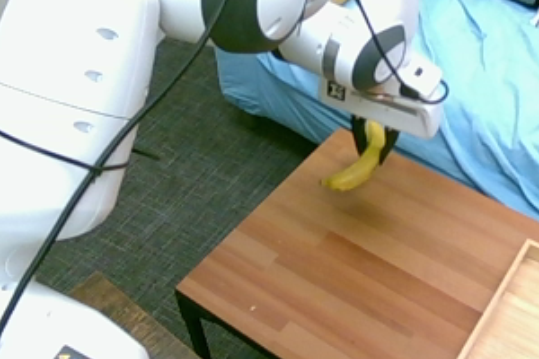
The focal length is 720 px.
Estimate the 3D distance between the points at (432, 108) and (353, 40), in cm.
19.8
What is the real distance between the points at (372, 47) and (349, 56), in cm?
3.2
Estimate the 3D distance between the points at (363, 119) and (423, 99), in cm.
14.3
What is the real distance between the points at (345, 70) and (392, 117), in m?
0.201
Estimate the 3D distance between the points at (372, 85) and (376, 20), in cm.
8.2
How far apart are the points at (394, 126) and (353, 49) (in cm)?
24.2
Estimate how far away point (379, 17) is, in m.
0.929
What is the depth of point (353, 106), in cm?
113.8
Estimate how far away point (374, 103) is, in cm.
111.0
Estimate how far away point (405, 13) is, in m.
0.960
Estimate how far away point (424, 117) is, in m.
1.073
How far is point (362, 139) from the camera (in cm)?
118.8
